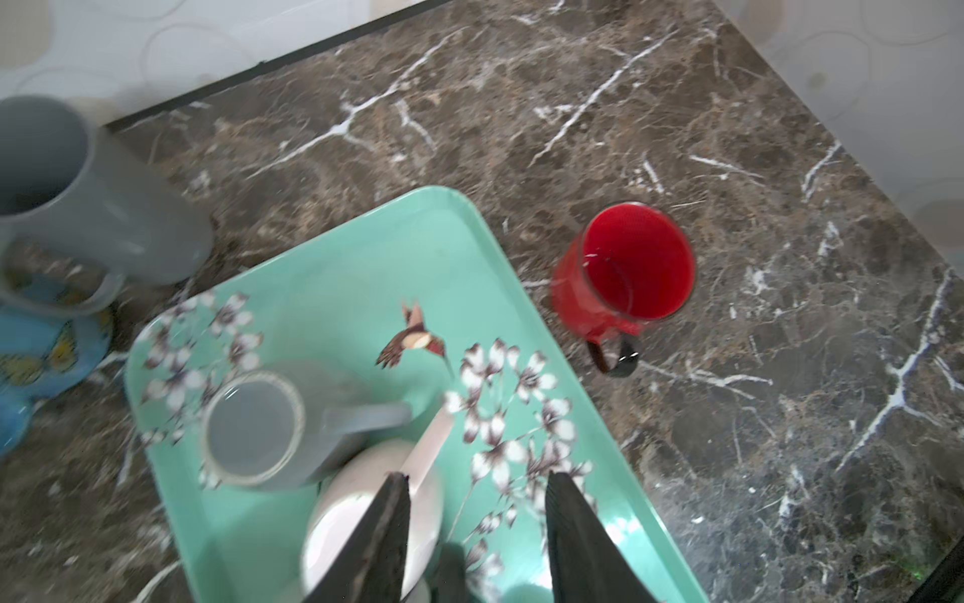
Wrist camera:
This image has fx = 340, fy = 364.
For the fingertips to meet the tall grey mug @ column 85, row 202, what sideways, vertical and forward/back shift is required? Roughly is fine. 9 in to the left, 2 in up, 6 in forward
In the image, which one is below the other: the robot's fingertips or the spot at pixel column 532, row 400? the robot's fingertips
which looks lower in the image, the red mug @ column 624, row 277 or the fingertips the fingertips
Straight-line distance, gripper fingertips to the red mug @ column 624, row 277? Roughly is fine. 11 in
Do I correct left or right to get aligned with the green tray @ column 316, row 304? left
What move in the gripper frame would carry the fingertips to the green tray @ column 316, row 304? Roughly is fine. 6 in to the left, 2 in down, 8 in forward
